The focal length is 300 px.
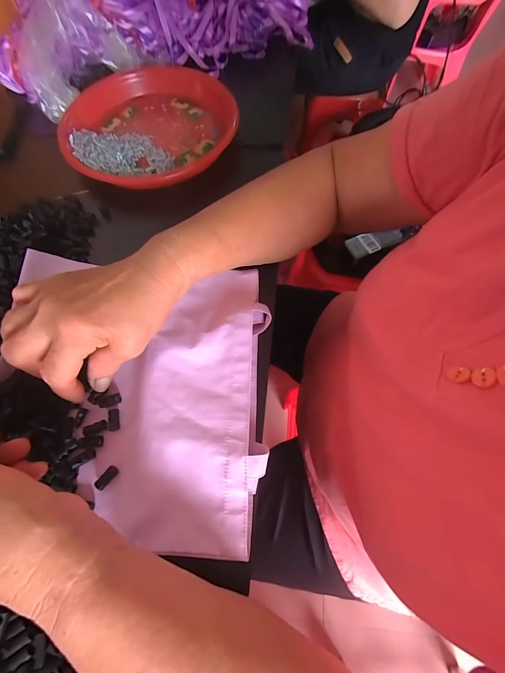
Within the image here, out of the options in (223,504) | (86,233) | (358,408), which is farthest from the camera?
(86,233)

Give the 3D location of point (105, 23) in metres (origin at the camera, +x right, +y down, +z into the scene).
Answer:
(-0.213, -0.453, 0.427)

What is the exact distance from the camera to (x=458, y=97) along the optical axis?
19.7cm

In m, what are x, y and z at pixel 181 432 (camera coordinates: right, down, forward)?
(-0.058, 0.079, 0.242)

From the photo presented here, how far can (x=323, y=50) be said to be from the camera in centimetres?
85.4

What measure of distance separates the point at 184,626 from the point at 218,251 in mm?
248

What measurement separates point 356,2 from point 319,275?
0.704 meters

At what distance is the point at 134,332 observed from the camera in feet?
0.707

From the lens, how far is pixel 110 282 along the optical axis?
0.214 meters

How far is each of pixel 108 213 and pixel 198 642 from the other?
42.7 centimetres

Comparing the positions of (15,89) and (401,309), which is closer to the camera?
(401,309)

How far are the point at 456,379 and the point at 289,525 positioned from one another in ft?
1.068

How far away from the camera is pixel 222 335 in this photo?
27.4 cm

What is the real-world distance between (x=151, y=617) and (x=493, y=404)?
0.213 metres

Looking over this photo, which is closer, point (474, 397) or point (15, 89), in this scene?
point (474, 397)

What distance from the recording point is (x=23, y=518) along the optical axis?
14.6cm

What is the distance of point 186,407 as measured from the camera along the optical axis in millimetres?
252

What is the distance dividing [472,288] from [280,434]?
87.1 centimetres

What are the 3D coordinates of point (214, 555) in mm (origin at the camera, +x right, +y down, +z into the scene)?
(-28, 160, 216)

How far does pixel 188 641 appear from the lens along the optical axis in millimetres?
157

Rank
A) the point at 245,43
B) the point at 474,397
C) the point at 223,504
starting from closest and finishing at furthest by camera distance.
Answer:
the point at 474,397 → the point at 223,504 → the point at 245,43

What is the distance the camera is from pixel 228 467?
0.745ft

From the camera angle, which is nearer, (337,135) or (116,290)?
(116,290)
